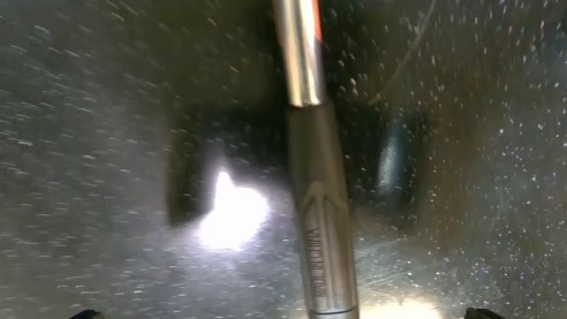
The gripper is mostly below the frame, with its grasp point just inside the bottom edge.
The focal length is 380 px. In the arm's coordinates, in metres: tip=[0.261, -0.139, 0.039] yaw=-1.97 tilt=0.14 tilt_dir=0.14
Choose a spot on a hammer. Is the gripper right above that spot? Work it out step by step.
Hammer: at (315, 220)
Spot straight below the gripper: (295, 248)
Offset right in the picture ≈ 0.006 m
Offset up in the picture ≈ 0.018 m
Picture right, in the arm's axes = (cos(yaw), sin(yaw)) = (cos(-1.97), sin(-1.97)) = (-0.389, -0.921)
Picture up, in the arm's axes = (-sin(yaw), cos(yaw)) = (0.921, -0.389)
Move = offset right × picture right + offset up × picture up = 0.006 × (-0.389, -0.921) + 0.018 × (0.921, -0.389) = (0.014, -0.013) m
Goal = tip + move = (0.261, -0.139) + (0.014, -0.013) = (0.275, -0.152) m
Distance to move = √(0.014² + (-0.013)²) = 0.019 m
Lined up (within 0.02 m)? 0.019 < 0.02, so yes
